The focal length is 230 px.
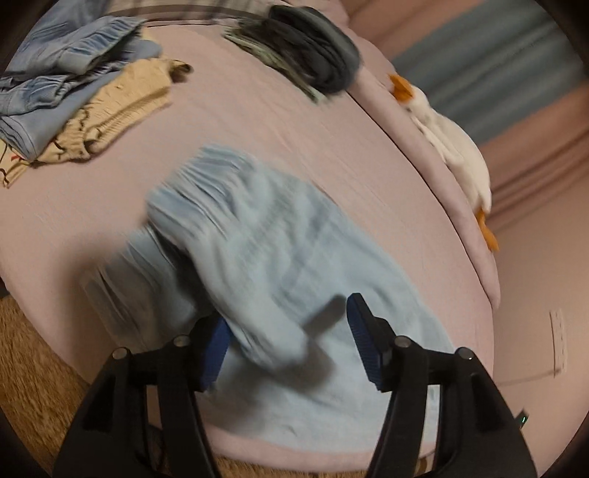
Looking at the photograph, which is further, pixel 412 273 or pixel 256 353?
pixel 412 273

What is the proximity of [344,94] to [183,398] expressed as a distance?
24.37 inches

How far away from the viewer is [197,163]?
14.8cm

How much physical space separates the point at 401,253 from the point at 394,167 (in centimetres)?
23.8

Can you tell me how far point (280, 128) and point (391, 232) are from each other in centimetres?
21.5

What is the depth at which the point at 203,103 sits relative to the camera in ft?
0.636

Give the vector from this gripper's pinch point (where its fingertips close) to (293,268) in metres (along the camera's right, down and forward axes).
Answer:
(-0.001, -0.016, 0.020)

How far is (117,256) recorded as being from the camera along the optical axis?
10.6cm

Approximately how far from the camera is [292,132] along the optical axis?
0.866 feet

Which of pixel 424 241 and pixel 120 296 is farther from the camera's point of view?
pixel 424 241

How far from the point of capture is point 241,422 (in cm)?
11.0

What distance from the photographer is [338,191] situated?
27.1cm

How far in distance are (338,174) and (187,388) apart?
0.938 ft

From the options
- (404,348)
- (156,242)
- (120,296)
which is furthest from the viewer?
(156,242)

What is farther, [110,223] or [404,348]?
[110,223]

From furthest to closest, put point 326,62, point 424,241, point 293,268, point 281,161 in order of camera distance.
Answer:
point 424,241
point 326,62
point 281,161
point 293,268

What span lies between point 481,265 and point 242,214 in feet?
3.158

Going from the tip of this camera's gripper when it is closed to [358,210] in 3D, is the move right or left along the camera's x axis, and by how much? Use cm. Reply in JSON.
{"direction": "right", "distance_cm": 8.3}

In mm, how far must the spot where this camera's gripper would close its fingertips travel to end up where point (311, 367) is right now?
54

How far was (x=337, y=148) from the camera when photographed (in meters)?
0.321

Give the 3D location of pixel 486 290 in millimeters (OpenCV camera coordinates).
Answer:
(877, 228, 737)

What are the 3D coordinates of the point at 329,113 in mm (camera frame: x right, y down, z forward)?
(63, -236, 367)

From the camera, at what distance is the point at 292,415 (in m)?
0.127

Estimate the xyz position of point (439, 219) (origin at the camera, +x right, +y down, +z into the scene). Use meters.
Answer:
(0.414, -0.060, 0.549)

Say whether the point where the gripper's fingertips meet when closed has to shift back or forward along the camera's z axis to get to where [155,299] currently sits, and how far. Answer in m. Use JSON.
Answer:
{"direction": "back", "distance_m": 0.019}

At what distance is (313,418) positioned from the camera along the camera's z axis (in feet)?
0.434

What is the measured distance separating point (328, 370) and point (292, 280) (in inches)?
2.84
